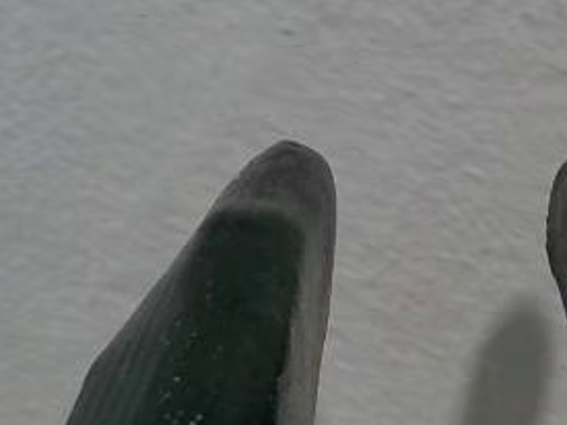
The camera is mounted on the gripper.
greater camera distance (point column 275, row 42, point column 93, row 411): Point column 275, row 42
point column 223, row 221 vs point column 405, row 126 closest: Point column 223, row 221
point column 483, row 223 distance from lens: 13.7 cm
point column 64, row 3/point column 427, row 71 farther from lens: Point column 64, row 3
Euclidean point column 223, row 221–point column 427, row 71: 5.8 cm
